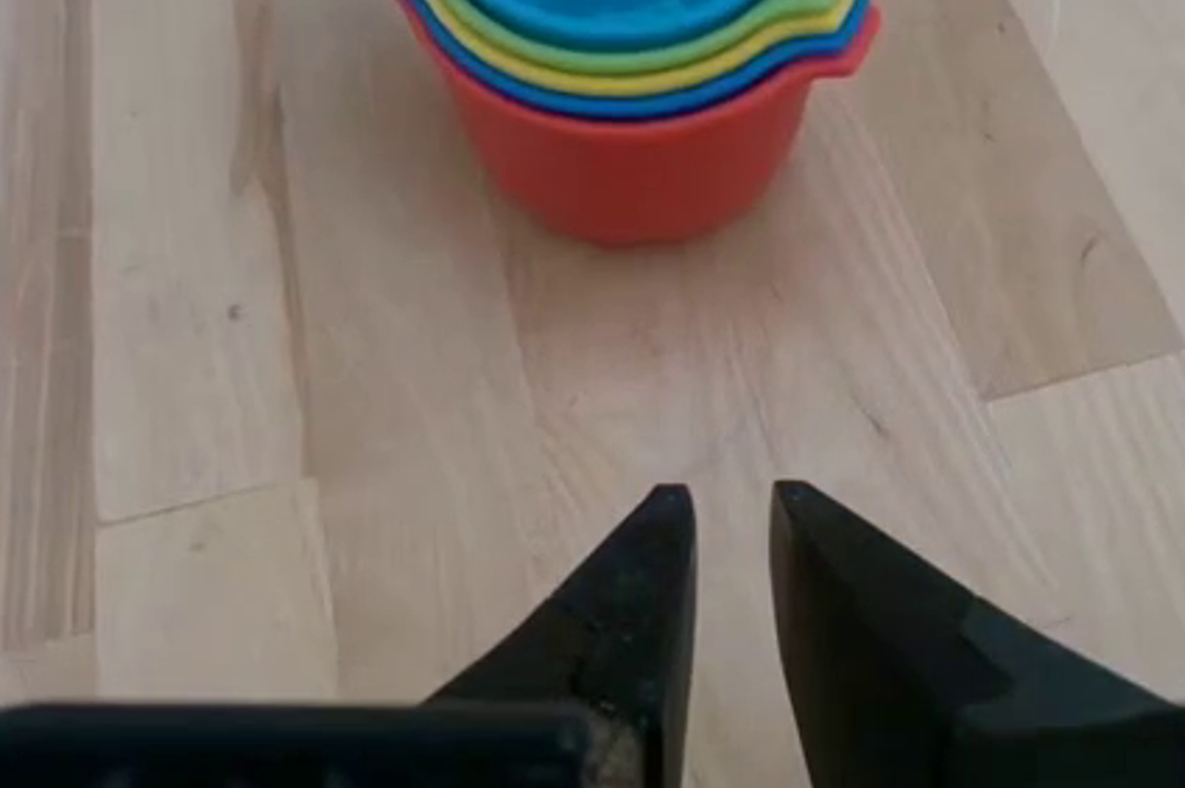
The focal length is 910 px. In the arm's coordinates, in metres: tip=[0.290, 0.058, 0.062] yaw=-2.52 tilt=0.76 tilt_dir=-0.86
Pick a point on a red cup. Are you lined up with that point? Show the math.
Red cup: at (624, 185)
Spot straight below the gripper: (727, 607)
Gap right in the picture ≈ -0.016 m
Gap up in the picture ≈ 0.073 m
Picture right, in the arm's axes = (cos(yaw), sin(yaw)) = (cos(-2.52), sin(-2.52)) = (-0.813, -0.582)
Picture up, in the arm's axes = (-sin(yaw), cos(yaw)) = (0.582, -0.813)
Move = gap right × picture right + gap up × picture up = -0.016 × (-0.813, -0.582) + 0.073 × (0.582, -0.813) = (0.055, -0.050) m
New position = tip + move = (0.290, 0.058) + (0.055, -0.050) = (0.345, 0.008) m
Distance to move = √(0.055² + (-0.050)²) = 0.074 m
Lined up (within 0.02 m)? 0.074 ≥ 0.02, so no
